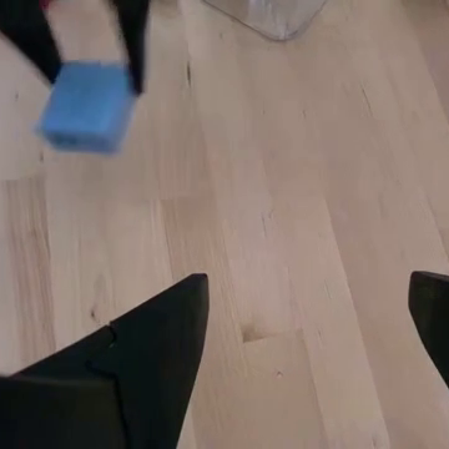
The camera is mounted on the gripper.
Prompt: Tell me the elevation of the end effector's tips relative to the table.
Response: 9 in.

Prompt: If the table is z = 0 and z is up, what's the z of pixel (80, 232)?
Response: 0 in.

